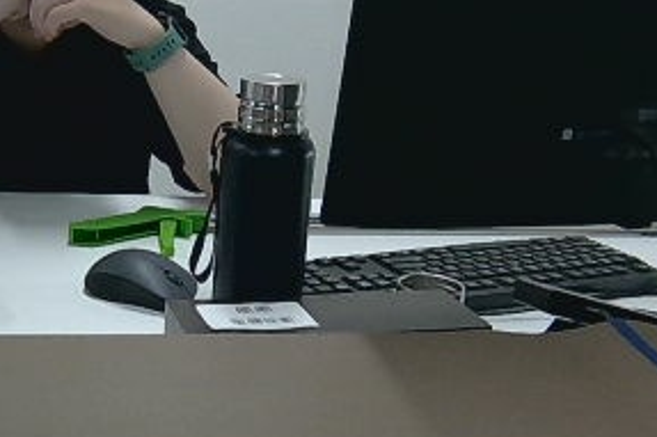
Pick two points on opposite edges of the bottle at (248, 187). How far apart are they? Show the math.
Actual span ≈ 7.0 cm
Opposite edges: (215, 186), (309, 189)
Span in pixels = √((309 − 215)² + (189 − 186)²) = 94 px
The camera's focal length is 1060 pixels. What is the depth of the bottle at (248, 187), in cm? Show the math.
Depth = focal length × actual span / span in pixels = 1060 × 7.0 / 94 = 78.9 cm
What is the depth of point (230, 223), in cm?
79.1
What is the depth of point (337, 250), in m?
1.094
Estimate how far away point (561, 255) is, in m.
1.110
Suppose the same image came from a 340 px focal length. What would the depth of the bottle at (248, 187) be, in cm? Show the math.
Depth = focal length × actual span / span in pixels = 340 × 7.0 / 94 = 25.3 cm
